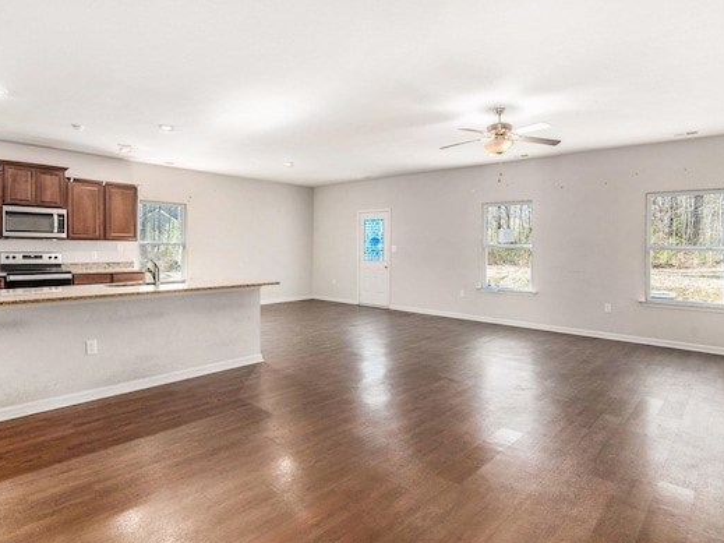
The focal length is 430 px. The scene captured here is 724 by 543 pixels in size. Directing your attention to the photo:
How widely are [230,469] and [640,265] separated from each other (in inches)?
228

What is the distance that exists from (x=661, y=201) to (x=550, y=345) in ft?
7.87

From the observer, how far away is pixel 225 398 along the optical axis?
3.63 m

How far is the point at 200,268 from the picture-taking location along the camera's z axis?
8.07 m

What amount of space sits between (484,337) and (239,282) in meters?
3.55

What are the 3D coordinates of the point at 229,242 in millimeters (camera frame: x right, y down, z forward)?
(-2645, -587, 8529)

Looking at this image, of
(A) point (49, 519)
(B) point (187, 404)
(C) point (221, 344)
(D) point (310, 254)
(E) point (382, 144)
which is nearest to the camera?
(A) point (49, 519)

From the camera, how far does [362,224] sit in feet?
30.4

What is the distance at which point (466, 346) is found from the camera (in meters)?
5.58

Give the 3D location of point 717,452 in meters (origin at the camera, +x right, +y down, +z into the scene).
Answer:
(2.26, 1.15, 2.85)

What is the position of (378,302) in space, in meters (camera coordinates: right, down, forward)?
(0.34, 0.63, 9.03)

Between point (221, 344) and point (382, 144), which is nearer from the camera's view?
point (221, 344)

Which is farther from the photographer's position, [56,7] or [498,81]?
[498,81]

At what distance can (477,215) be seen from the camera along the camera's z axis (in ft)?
24.4

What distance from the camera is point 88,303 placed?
3.53m

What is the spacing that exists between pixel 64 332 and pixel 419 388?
3.00m

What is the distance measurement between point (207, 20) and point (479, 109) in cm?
279

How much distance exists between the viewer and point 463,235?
7638 millimetres

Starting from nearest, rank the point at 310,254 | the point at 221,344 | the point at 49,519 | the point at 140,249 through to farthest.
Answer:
the point at 49,519 → the point at 221,344 → the point at 140,249 → the point at 310,254

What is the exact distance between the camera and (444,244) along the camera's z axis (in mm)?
7914

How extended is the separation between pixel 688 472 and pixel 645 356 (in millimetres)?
3047

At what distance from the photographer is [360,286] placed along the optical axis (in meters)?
9.35
